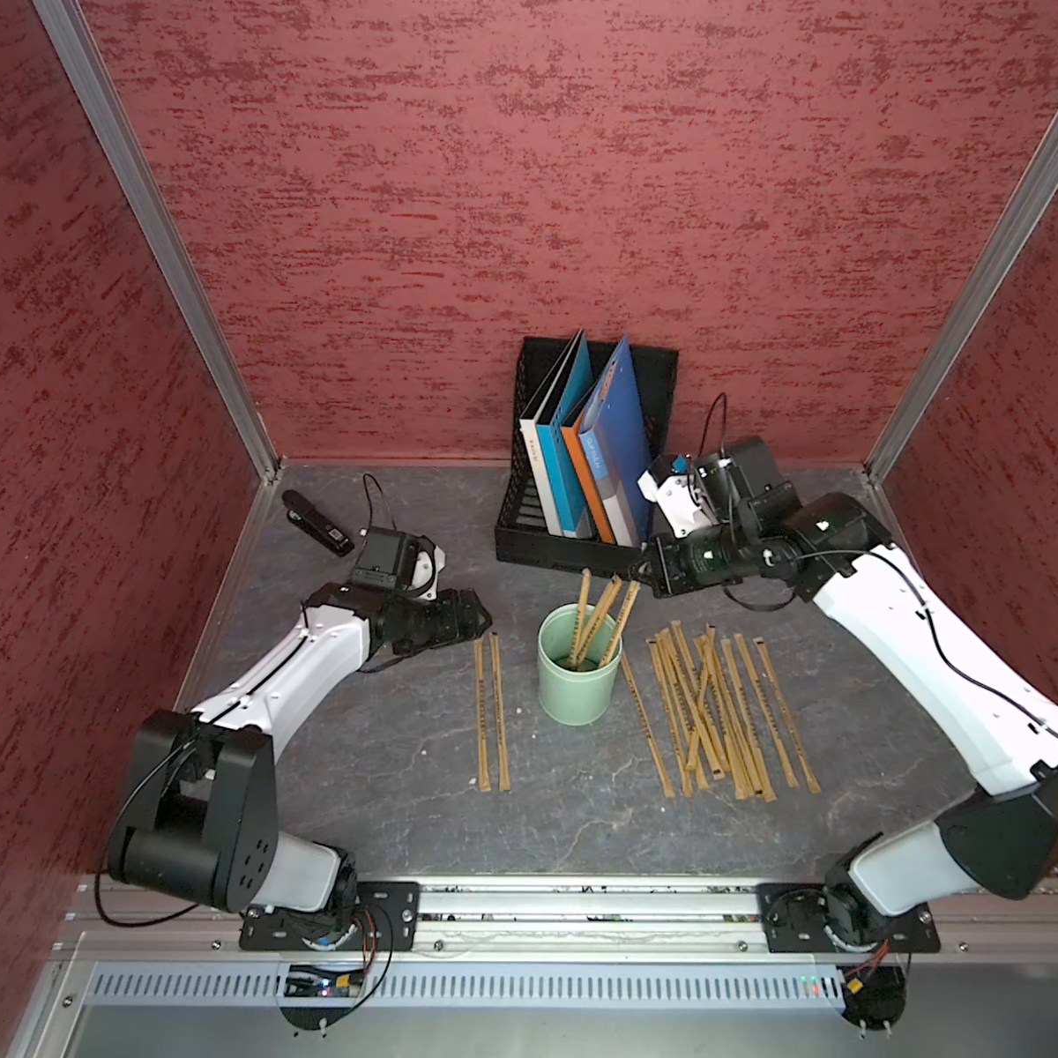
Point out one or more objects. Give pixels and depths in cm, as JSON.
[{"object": "paper wrapped straw eleventh", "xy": [717, 770], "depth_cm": 85.0}, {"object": "paper wrapped straw left side", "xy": [504, 785], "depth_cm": 85.5}, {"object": "teal book", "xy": [562, 456], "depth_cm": 89.6}, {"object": "orange book", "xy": [571, 433], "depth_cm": 86.7}, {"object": "black stapler", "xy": [300, 510], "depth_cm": 111.0}]
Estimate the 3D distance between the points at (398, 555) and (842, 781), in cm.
66.4
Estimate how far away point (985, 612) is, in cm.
97.7
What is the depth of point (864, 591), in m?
0.48
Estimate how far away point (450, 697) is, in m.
0.94
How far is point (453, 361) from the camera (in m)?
1.08
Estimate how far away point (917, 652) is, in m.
0.46
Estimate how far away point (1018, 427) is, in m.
0.91
